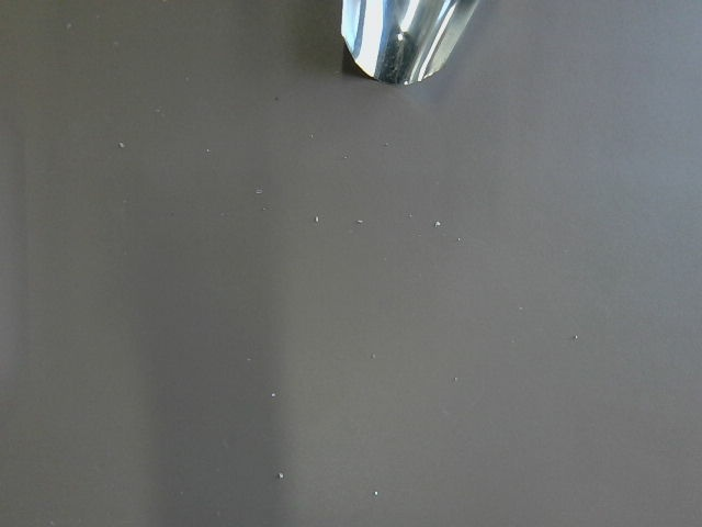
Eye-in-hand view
depth at the spot at pixel (466, 293) (m)	0.343
the spot at pixel (167, 265) camera distance (m)	0.340
the spot at pixel (252, 456) camera range (m)	0.346
the spot at pixel (417, 154) camera depth (m)	0.338
